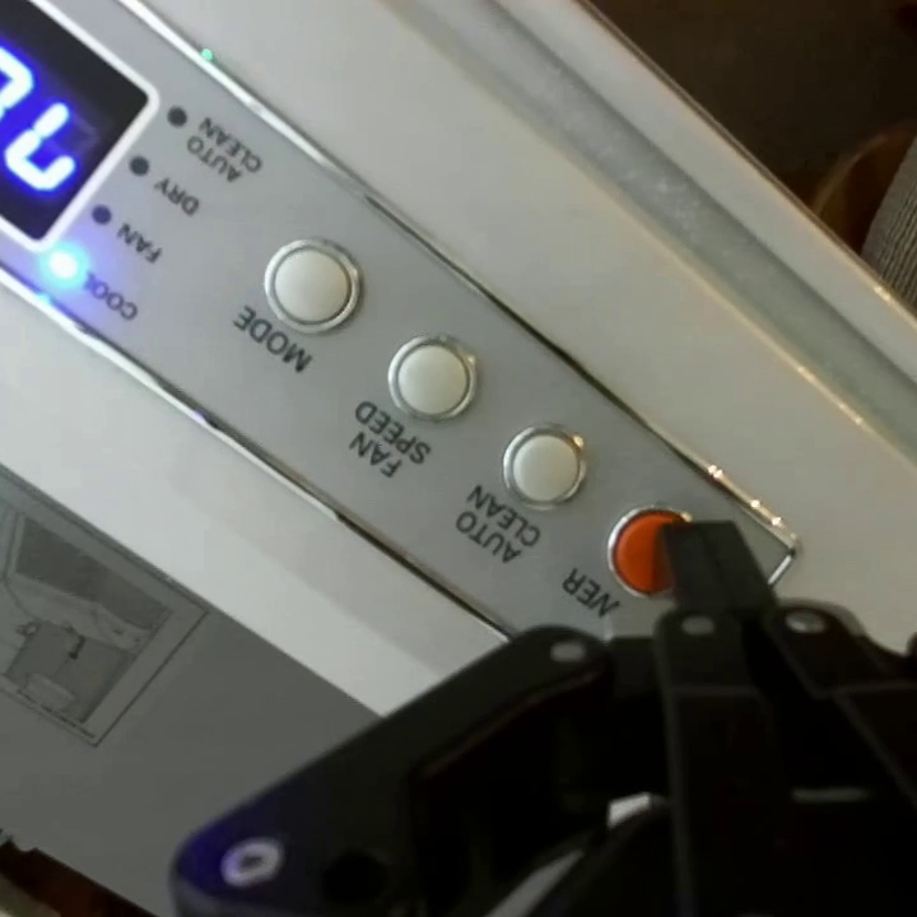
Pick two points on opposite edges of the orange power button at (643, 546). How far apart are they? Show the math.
True span ≈ 1.6 cm
Endpoints: (632, 590), (654, 506)
Apparent span = sqrt((654 - 632)^2 + (590 - 506)^2) = 87 px
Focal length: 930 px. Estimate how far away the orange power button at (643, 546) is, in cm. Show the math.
Depth = focal length * true span / apparent span = 930 * 1.6 / 87 = 17.1 cm
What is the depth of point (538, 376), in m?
0.167
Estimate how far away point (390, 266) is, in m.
0.159
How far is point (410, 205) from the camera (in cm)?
15.8
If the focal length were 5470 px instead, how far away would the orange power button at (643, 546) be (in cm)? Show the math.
Depth = focal length * true span / apparent span = 5470 * 1.6 / 87 = 100.6 cm
